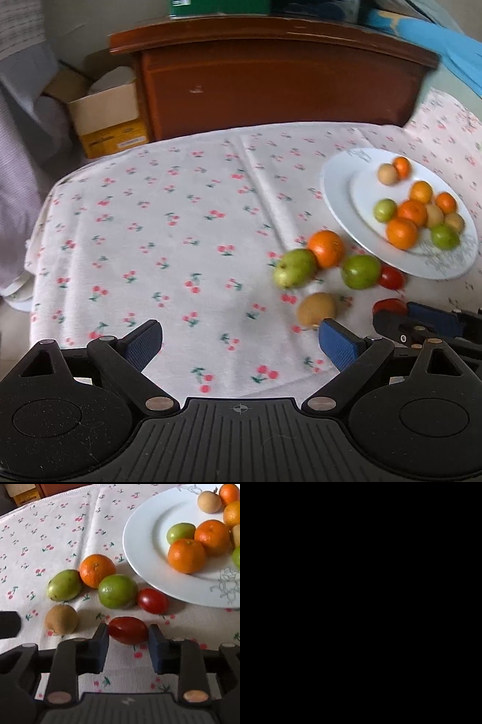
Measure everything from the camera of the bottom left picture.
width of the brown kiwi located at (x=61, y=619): 0.028 m.
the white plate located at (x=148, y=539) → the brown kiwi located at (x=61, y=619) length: 0.119 m.
